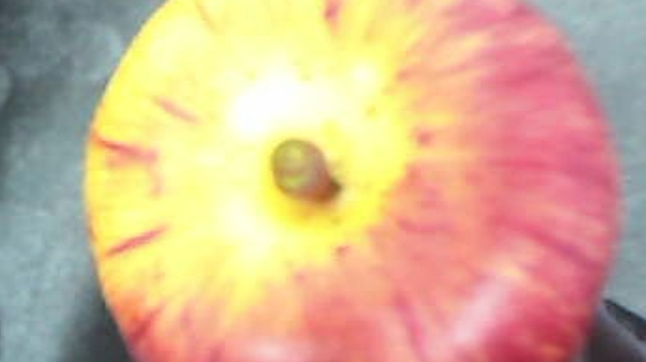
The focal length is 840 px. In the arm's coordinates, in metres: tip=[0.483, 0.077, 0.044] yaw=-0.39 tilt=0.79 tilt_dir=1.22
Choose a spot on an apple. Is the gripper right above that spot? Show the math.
Apple: pixel (353, 197)
Where the gripper would land: (299, 316)
Error right in the image ≈ 0.008 m
Error up in the image ≈ 0.005 m
Image right, in the arm's axes = (cos(yaw), sin(yaw)) = (cos(-0.39), sin(-0.39)) = (0.925, -0.380)
Image up, in the arm's axes = (-sin(yaw), cos(yaw)) = (0.380, 0.925)
Move = error right × image right + error up × image up = 0.008 × (0.925, -0.380) + 0.005 × (0.380, 0.925) = (0.009, 0.002) m
Goal = tip + move = (0.483, 0.077) + (0.009, 0.002) = (0.492, 0.079) m
Length of the move = √(0.009² + 0.002²) = 0.009 m
Lined up (within 0.02 m)? 0.009 < 0.02, so yes
